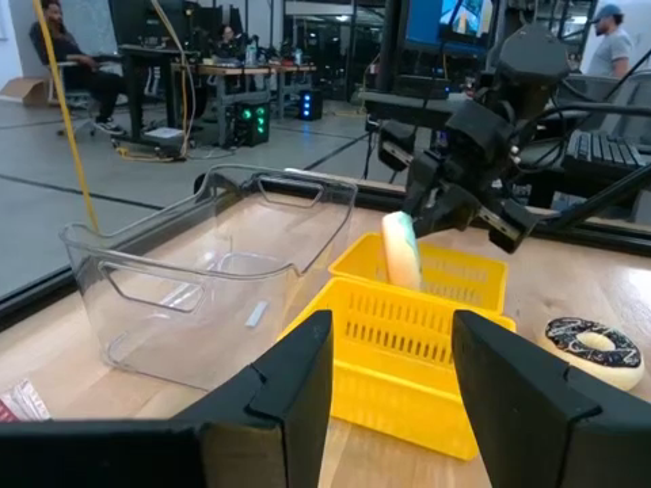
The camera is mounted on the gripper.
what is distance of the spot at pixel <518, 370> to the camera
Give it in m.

0.071 m

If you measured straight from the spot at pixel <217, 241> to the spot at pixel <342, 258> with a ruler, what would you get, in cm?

24.3 cm

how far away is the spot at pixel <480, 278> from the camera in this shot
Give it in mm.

439 mm

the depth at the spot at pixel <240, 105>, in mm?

3761 mm

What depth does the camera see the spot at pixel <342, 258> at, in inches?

15.9 in

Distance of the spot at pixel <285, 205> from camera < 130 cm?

yes

